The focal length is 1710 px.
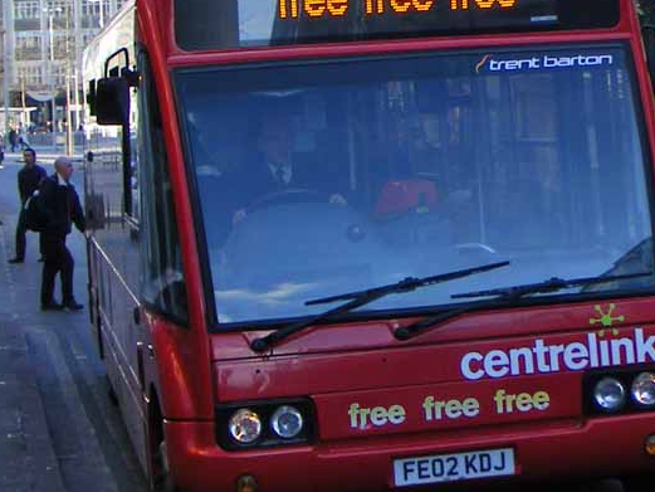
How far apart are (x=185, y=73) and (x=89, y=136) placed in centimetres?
695

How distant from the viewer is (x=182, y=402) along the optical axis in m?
6.93

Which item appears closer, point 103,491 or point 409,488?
point 409,488

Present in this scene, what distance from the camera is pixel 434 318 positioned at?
22.7 feet

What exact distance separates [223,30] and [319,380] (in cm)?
153

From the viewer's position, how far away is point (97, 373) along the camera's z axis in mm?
14929

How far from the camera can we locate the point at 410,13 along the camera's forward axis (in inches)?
289

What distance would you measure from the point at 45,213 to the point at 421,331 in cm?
1450

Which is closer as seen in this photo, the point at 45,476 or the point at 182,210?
the point at 182,210

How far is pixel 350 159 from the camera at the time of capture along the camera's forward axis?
713 centimetres

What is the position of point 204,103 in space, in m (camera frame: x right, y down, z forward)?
(-0.51, -0.59, 7.13)

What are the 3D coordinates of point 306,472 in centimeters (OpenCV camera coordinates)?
(-9, 91, 689)

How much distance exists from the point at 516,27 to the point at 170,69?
4.95ft

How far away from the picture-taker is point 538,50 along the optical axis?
736 cm

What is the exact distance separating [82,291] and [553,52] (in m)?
17.1

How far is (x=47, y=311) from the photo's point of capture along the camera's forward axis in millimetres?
21008

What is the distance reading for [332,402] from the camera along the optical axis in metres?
6.87

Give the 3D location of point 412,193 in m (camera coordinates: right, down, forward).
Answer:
(0.35, -0.22, 7.10)

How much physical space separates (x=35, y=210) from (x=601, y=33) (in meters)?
14.3

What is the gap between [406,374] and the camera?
6894 millimetres
